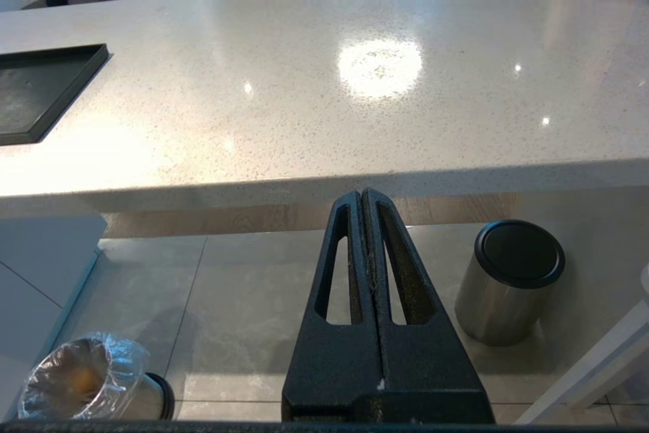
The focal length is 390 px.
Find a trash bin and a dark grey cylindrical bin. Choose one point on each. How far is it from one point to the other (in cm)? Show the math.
Trash bin: pixel (90, 382), depth ≈ 93.8 cm
Dark grey cylindrical bin: pixel (517, 260), depth ≈ 89.5 cm
Offset in the image plane ≈ 106.6 cm
Depth offset = 93.8 − 89.5 = 4.3 cm
Straight-line distance = √(offset in the image plane² + depth offset²) = √(106.6² + 4.3²) = 106.7 cm
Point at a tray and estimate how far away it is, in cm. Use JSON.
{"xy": [12, 91], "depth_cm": 59.1}
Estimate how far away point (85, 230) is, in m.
1.273
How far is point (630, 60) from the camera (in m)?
0.466
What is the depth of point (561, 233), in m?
0.958
